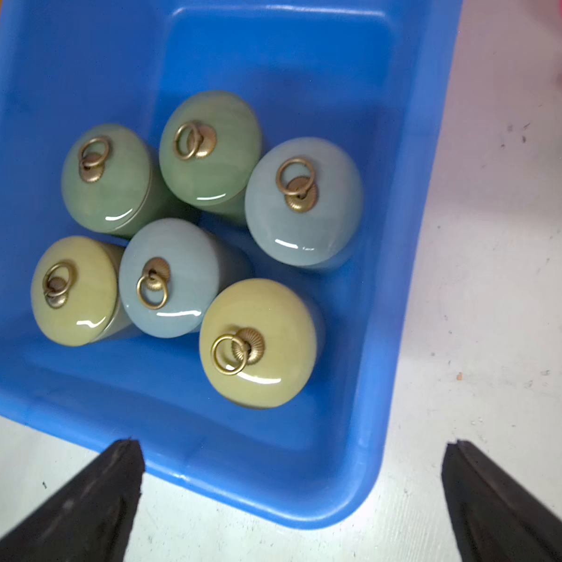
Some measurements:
Input: Can you estimate how wide the tea canister located at (177, 266) actually is? Use a full sentence.
Output: In reality, the tea canister located at (177, 266) is 3.2 inches wide.
Input: the yellow canister located at (77, 311), width
Use a full sentence.
Output: The real-world width of the yellow canister located at (77, 311) is close to 2.6 inches.
